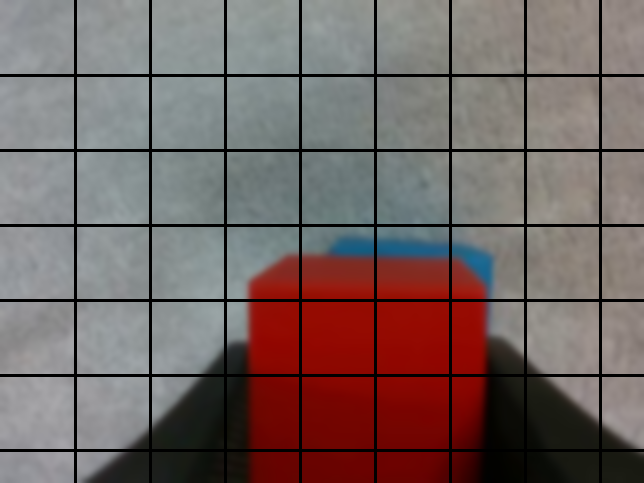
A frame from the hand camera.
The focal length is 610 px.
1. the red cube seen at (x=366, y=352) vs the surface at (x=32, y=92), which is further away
the surface at (x=32, y=92)
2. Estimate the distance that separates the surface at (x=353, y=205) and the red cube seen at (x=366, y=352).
98mm
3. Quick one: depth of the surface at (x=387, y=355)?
103mm
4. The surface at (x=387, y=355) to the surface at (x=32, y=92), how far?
152mm
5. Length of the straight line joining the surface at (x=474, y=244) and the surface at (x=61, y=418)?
146mm
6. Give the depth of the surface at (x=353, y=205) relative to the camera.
196mm
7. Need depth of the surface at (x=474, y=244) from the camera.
197mm
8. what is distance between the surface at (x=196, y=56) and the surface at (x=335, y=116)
47mm
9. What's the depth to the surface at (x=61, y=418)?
203mm
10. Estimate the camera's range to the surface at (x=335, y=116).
193mm
